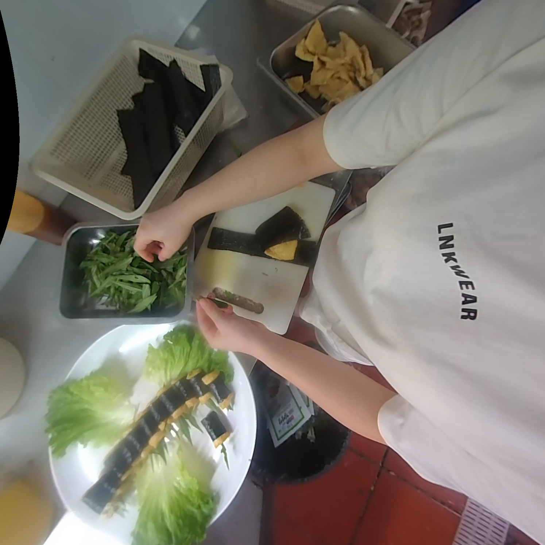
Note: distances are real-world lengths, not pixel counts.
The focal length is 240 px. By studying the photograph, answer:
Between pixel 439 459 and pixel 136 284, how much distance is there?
1.567 feet

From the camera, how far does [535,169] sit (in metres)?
0.140

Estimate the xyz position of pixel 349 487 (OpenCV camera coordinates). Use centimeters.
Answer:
(39.7, 111.1, 122.5)

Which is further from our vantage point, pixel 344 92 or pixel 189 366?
pixel 344 92

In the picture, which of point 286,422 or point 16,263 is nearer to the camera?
point 16,263

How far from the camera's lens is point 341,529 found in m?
1.139

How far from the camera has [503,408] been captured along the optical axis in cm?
15.5

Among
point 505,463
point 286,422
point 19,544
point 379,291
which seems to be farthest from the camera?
point 286,422

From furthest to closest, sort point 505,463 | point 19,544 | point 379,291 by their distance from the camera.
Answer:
point 19,544
point 379,291
point 505,463

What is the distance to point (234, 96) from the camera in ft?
1.711

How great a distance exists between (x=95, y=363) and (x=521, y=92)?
24.14 inches

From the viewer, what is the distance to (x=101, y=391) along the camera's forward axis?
397 mm

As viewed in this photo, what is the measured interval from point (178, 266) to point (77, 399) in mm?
284

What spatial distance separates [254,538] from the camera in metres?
0.577

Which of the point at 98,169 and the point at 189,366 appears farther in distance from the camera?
the point at 98,169

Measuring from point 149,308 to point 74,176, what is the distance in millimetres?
311

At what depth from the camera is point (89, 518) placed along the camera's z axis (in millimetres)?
363

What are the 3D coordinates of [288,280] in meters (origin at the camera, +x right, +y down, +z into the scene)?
(0.031, 0.016, 0.459)

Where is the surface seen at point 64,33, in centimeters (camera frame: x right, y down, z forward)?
(-60.6, -69.8, 69.2)

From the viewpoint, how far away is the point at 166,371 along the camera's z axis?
432mm

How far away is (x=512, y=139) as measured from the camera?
15.2 cm

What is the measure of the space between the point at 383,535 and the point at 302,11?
6.766 feet

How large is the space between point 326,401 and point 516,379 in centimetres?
20.9
